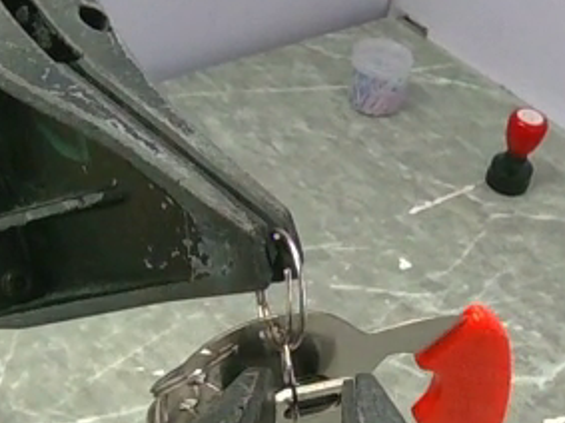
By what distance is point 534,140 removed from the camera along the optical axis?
2.241 ft

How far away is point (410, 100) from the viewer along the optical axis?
824 millimetres

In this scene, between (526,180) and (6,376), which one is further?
(526,180)

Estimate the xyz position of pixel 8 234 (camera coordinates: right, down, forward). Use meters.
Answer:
(-0.062, 0.006, 0.184)

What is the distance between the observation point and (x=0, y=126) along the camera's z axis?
18.3cm

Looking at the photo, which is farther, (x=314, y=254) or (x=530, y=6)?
(x=530, y=6)

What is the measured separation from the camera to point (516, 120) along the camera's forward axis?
2.242 ft

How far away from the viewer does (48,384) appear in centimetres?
52.8

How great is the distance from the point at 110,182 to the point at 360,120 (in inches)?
25.20

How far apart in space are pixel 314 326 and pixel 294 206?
524 millimetres

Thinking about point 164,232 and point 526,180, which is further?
point 526,180

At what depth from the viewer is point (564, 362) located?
575 mm

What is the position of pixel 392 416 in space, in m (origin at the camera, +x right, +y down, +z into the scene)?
(0.016, 0.030, 0.113)

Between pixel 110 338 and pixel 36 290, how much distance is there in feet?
1.269

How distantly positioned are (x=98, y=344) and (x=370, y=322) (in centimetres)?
19.9

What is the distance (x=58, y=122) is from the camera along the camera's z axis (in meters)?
0.171

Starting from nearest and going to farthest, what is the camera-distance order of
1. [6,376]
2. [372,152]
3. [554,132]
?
[6,376] < [372,152] < [554,132]

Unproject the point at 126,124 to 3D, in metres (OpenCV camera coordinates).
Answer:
(-0.031, -0.017, 0.163)

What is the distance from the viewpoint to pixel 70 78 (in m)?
0.171

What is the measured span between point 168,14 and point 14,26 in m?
0.648

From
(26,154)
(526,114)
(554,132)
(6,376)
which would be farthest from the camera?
(554,132)

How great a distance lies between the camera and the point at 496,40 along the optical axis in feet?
2.876

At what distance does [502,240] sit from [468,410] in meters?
0.502
